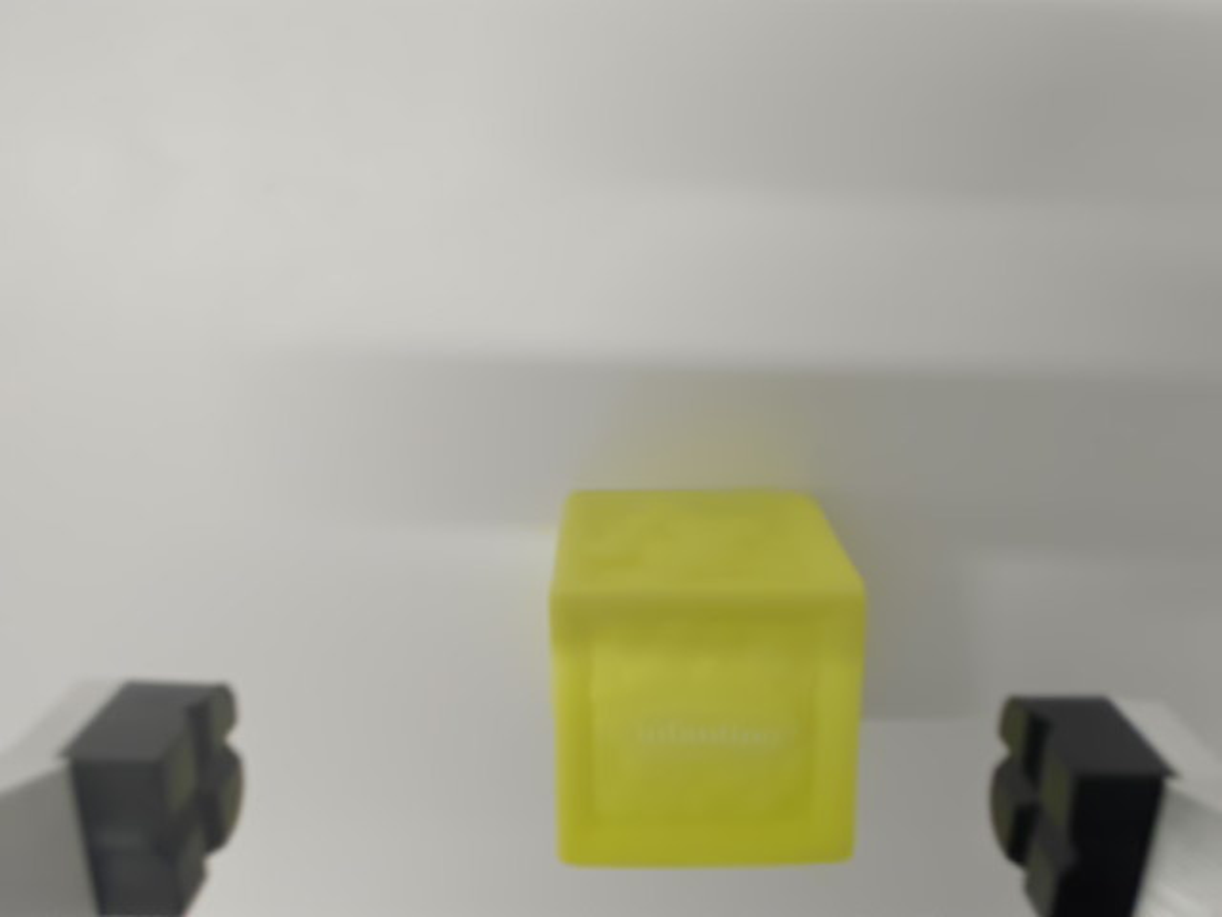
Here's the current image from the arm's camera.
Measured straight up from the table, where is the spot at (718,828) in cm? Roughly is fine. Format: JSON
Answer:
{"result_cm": 5}
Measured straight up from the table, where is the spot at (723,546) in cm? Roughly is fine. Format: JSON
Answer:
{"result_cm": 3}
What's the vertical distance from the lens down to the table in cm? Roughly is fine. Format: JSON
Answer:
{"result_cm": 20}
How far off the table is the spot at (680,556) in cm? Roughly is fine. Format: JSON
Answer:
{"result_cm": 4}
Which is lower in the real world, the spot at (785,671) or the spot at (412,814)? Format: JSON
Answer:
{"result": "spot at (412,814)"}
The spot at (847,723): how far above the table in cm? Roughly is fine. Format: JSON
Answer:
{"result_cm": 5}
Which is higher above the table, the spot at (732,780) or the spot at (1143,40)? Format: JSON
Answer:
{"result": "spot at (732,780)"}
